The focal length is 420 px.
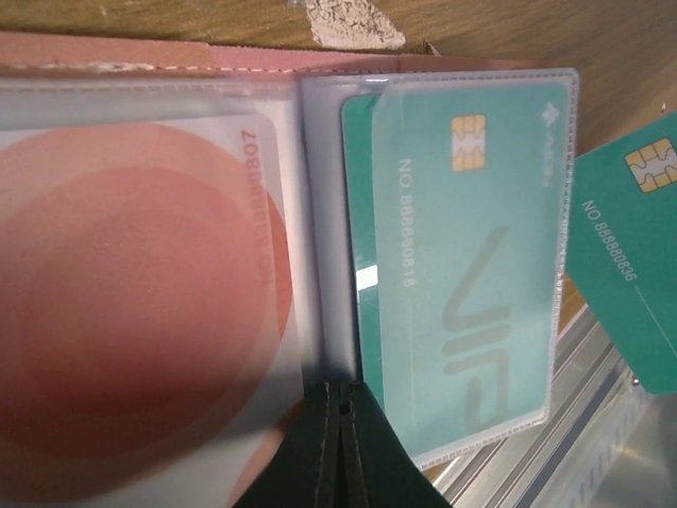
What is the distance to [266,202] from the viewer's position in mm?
75

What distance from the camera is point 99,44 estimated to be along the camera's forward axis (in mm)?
60

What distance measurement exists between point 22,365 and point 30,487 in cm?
2.0

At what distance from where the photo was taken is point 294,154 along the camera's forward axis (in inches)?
3.04

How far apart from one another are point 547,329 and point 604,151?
0.05 metres

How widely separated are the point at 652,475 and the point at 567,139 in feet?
1.10

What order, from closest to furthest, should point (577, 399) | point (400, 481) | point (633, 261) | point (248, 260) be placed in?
point (400, 481), point (248, 260), point (633, 261), point (577, 399)

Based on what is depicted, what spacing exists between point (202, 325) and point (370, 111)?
49 mm

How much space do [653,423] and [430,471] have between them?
0.25 m

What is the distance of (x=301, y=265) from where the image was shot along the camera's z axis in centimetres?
8.2

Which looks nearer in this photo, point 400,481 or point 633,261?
point 400,481

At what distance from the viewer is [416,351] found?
0.10 metres

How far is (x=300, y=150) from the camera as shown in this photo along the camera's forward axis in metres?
0.08

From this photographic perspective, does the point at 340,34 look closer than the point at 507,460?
Yes

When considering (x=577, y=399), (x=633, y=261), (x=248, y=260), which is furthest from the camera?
(x=577, y=399)

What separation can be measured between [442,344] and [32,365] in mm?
79

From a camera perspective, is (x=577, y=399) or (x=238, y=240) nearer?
(x=238, y=240)

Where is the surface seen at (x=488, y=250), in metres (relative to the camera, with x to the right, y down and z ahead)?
(0.034, -0.001, 0.096)

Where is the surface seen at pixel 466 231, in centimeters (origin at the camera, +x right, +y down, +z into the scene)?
(2.8, -0.5, 9.2)

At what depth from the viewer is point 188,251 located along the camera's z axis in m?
0.07

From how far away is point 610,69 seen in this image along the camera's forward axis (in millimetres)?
160

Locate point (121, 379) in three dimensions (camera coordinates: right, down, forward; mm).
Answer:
(-35, 20, 66)

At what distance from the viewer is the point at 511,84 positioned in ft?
0.29
